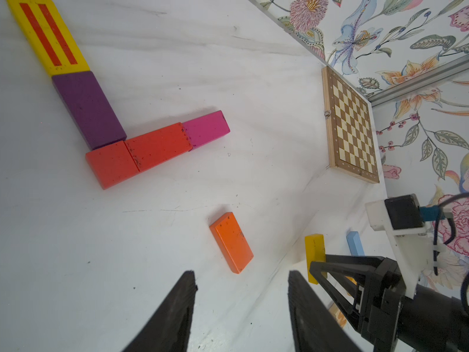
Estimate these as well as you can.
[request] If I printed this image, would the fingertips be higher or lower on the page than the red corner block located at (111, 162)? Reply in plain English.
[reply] The fingertips are lower in the image.
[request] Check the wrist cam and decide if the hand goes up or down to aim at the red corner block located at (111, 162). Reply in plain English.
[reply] Up, in the image.
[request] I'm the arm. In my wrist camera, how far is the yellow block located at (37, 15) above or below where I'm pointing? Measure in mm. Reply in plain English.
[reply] I'd say 121 mm up.
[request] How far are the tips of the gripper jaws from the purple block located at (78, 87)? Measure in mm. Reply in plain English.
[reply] Approximately 190 mm.
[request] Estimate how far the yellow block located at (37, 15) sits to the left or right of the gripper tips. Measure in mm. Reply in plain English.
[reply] For the yellow block located at (37, 15): 161 mm left.
